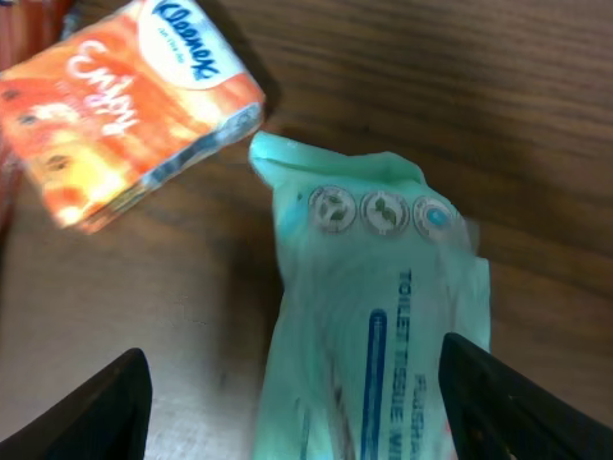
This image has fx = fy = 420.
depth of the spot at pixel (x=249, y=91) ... 0.131 m
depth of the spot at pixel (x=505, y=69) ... 0.168 m
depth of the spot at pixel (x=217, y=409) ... 0.140 m
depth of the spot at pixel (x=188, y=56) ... 0.126 m
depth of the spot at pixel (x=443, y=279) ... 0.117 m
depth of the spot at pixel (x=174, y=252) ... 0.146 m
